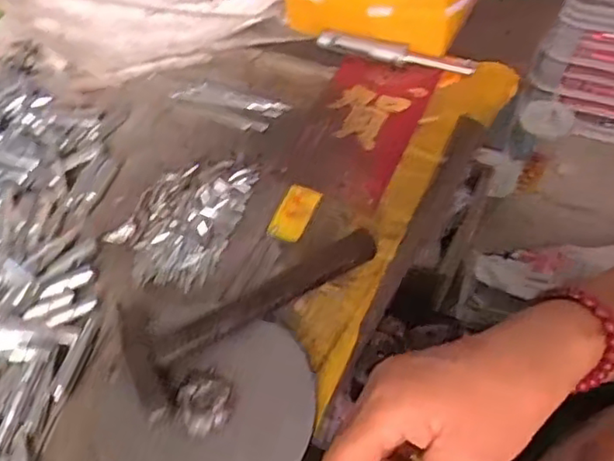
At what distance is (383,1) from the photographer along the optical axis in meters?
0.504

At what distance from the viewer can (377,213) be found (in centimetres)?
45.7

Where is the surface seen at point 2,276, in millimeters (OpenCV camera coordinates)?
(-200, 30, 399)

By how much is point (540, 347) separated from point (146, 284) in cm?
25.3

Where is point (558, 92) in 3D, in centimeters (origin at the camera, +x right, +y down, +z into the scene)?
(47.7, -26.2, 118.0)

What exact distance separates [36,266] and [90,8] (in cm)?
29.6

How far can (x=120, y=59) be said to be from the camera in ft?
1.829

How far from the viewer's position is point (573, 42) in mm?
1144

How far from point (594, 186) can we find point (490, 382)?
108.1 cm

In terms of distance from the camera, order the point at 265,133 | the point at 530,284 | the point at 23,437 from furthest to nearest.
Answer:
the point at 530,284, the point at 265,133, the point at 23,437

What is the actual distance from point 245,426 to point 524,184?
3.088ft

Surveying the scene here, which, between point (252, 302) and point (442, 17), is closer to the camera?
point (252, 302)

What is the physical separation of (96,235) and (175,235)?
0.061 metres

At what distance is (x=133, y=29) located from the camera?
0.569m

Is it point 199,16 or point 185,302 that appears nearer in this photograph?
point 185,302

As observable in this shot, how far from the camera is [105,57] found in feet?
1.832

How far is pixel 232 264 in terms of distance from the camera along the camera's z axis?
43.2cm

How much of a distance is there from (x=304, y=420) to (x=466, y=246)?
2.296ft

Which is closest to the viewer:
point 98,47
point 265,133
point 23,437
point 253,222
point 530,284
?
point 23,437

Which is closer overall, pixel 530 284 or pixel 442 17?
pixel 442 17

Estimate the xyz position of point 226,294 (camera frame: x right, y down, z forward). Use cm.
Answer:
(-5.5, 4.3, 41.6)

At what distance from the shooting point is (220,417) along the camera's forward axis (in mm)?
360

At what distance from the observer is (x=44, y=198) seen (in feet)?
1.470
